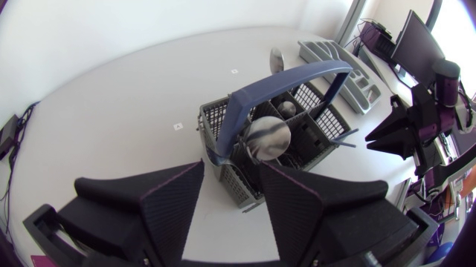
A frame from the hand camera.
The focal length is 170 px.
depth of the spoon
15.8 centimetres
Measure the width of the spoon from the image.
4.6 centimetres
